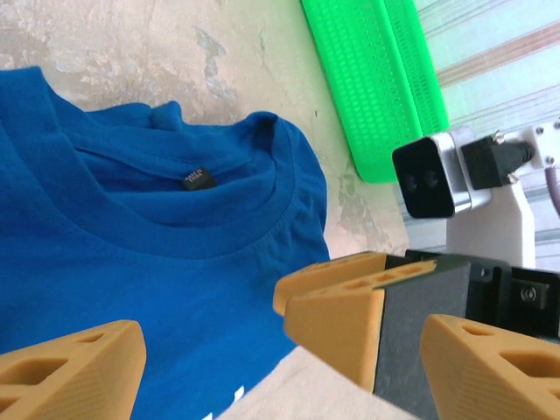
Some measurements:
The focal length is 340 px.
The separation between the fingertips and the basket near [376, 79] measures 0.367 m.
To bring the tool in line with the t-shirt near [132, 237], nudge it left.
The along-axis distance from the fingertips to the t-shirt near [132, 237] works out to 0.051 m.
